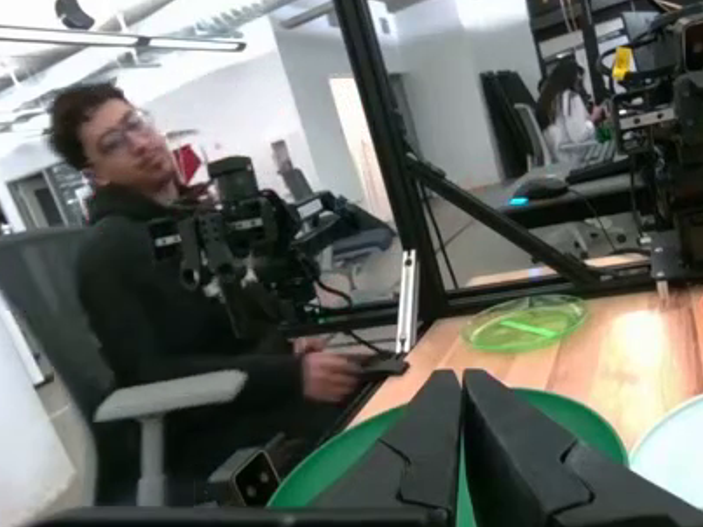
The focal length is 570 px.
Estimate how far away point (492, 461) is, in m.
0.082
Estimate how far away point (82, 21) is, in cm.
375.1
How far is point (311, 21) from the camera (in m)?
4.251
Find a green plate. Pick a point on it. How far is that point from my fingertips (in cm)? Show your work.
Where the fingertips would meet: pixel (469, 388), depth ≈ 10.9 cm
Green plate: pixel (527, 323), depth ≈ 69.6 cm
Ahead = object depth - fingertip depth = 69.6 - 10.9 = 58.7 cm
Right of the fingertips ≈ 12.8 cm
Down from the fingertips ≈ 2.0 cm
Distance = √(ahead² + right² + down²) = √(58.7² + 12.8² + 2.0²) = 60.1 cm
